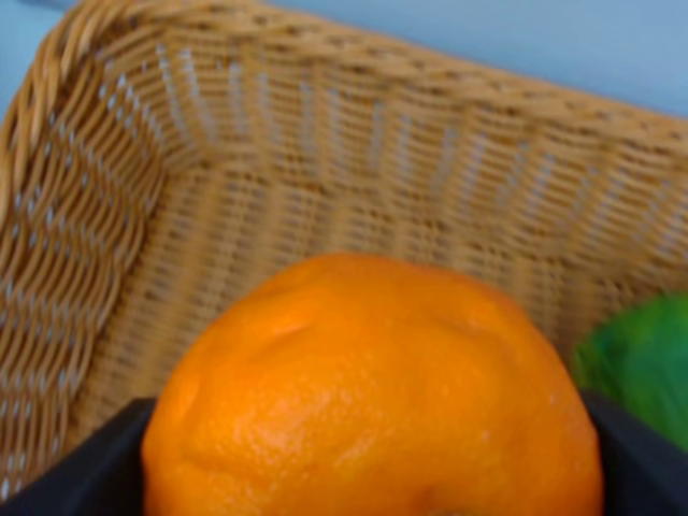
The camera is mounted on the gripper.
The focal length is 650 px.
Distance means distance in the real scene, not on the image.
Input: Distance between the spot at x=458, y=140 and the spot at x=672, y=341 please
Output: The distance of the spot at x=458, y=140 from the spot at x=672, y=341 is about 9.4 cm.
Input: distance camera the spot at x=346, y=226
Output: The range from the camera to the spot at x=346, y=226 is 26.3 cm.
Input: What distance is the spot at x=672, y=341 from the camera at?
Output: The spot at x=672, y=341 sits 19.7 cm from the camera.
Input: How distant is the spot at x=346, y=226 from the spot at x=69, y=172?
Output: From the spot at x=69, y=172 to the spot at x=346, y=226 it is 10.4 cm.
